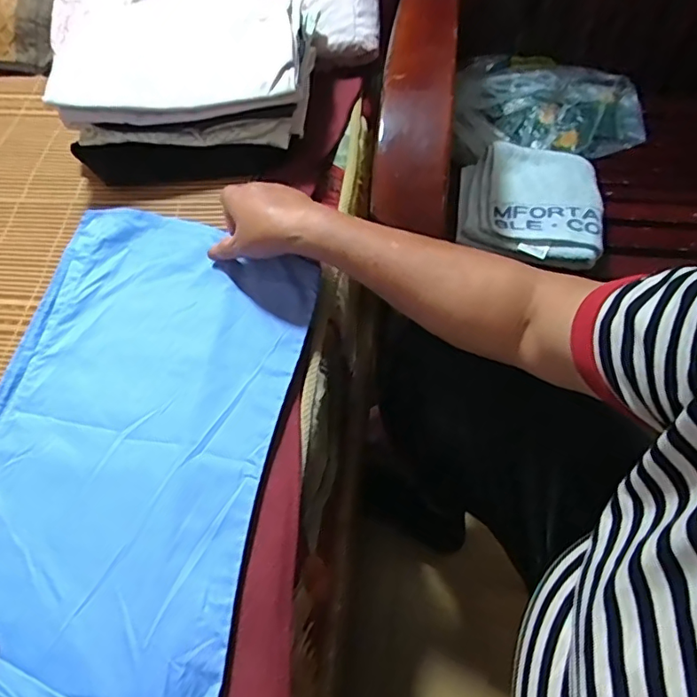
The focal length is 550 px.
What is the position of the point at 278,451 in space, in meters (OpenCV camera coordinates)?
(-0.063, 0.092, 0.490)

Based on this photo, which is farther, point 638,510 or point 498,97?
point 498,97

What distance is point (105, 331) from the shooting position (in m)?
0.556

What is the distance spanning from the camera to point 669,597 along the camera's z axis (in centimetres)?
27.6

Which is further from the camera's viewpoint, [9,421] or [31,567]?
[9,421]

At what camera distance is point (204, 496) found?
18.14 inches

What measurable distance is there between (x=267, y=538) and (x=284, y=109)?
439mm

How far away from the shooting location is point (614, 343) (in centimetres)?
34.4

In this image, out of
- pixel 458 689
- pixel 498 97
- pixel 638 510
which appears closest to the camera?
pixel 638 510

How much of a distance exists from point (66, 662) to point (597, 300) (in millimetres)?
460

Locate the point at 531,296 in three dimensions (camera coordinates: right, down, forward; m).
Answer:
(0.147, -0.042, 0.442)

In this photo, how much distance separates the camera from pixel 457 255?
46.5 cm

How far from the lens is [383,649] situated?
77.2cm

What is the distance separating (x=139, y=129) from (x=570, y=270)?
1.750ft

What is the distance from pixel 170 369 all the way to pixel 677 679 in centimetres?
44.9

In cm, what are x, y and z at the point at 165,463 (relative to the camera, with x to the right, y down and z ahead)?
(-15.9, 10.0, 47.6)

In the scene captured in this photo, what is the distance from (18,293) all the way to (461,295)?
1.576 feet

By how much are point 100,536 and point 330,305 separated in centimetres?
29.9

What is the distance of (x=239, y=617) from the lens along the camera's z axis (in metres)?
0.416

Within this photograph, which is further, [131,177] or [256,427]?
[131,177]

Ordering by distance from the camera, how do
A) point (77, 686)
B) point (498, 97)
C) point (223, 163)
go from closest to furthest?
point (77, 686) < point (223, 163) < point (498, 97)

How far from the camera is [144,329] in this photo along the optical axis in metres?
0.555

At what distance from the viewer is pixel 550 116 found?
840 millimetres
